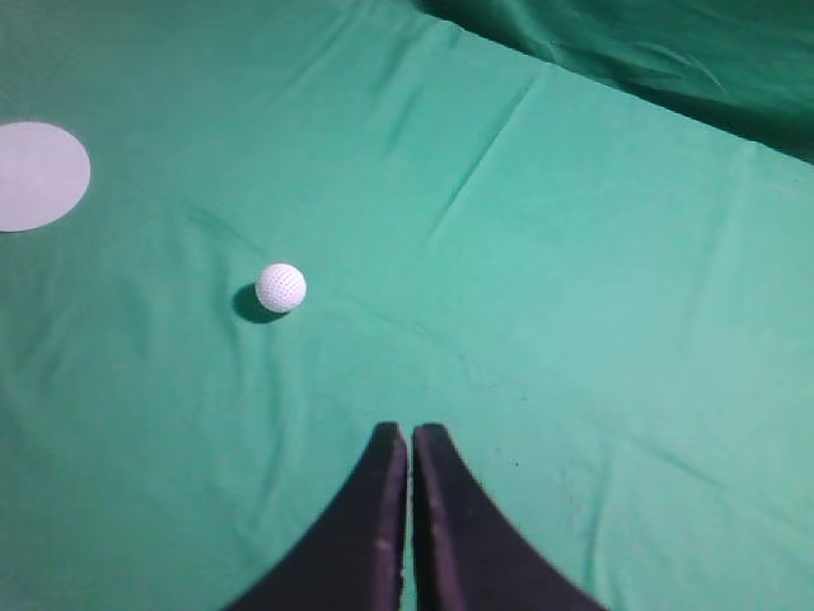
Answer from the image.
If someone blew on the ball from the side facing the middle of the photo, which way would it drift in the image, left or right?

left

Where, right or left, would the pale round plate at pixel (x=43, y=162) be in a top-bottom flipped copy of the picture?

left

Suppose the pale round plate at pixel (x=43, y=162) moved straight down the image without any sideways drift. Would it end up in the right half of the frame?

no

Looking at a transparency of this image from the side where it reads correctly, is the ball to the right or left?

left

